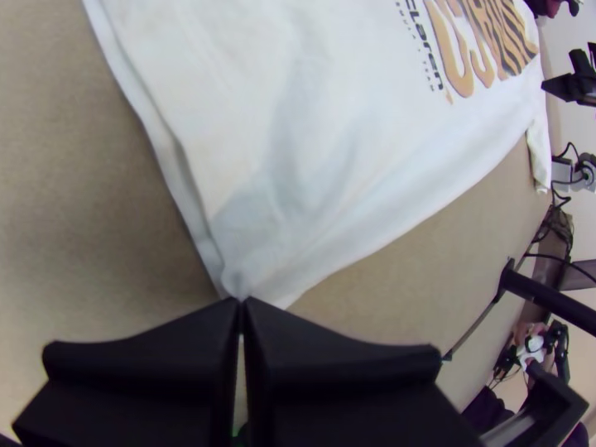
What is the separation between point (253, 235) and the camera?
110 mm

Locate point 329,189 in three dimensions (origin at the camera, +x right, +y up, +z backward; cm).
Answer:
(1.4, 1.5, -12.3)

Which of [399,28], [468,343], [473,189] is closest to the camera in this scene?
[399,28]

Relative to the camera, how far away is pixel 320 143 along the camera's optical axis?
11.5cm

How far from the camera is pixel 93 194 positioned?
0.084 metres

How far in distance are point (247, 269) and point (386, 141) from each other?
90 millimetres

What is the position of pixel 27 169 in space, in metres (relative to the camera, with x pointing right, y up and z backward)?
(-0.097, 0.021, -0.068)

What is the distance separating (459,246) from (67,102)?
27.1 cm

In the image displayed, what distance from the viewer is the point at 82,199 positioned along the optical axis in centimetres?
8.2

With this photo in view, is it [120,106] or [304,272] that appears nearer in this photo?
[120,106]

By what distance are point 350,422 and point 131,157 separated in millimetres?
103

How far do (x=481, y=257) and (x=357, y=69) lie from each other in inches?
9.00

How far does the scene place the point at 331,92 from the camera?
0.404 feet

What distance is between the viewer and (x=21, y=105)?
6.0 cm

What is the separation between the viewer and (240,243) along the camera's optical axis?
0.108 m

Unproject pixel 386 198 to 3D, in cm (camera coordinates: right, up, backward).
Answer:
(4.6, 1.3, -14.2)

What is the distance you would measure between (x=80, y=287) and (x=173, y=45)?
103 millimetres

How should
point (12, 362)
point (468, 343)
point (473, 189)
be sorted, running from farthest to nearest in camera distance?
1. point (468, 343)
2. point (473, 189)
3. point (12, 362)

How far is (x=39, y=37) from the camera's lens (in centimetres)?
5.6

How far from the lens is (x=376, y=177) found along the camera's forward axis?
0.135 meters

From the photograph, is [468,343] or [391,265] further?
[468,343]

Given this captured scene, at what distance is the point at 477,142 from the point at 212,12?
0.630ft

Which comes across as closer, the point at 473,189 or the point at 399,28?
the point at 399,28
